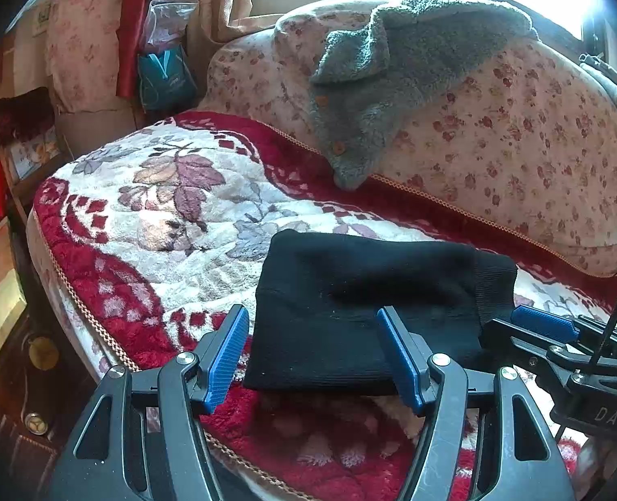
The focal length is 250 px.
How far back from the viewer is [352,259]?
0.670 feet

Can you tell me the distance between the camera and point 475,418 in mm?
147

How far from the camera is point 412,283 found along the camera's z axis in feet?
0.636

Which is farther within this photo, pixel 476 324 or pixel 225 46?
pixel 225 46

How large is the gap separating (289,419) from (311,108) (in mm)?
542

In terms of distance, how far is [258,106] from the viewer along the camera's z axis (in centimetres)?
54.1

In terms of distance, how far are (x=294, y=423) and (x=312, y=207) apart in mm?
352

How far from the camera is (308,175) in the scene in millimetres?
492

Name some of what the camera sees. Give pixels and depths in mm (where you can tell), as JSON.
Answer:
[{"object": "pants", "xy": [368, 310], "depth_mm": 191}, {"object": "floral backrest", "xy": [518, 148]}, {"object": "grey fleece garment", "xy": [396, 67], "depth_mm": 385}]

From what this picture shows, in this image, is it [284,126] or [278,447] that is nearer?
[278,447]

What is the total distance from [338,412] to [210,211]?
1.057 feet

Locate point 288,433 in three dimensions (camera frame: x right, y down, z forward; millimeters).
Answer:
(-16, 140, 155)

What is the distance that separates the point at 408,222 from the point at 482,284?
0.245m

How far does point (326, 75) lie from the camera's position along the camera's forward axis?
1.417ft

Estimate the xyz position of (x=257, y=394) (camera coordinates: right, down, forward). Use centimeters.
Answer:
(-4.2, 11.8, 17.8)

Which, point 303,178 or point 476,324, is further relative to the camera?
point 303,178

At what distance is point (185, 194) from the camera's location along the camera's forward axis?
33.5 cm

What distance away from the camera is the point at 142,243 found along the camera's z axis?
273mm
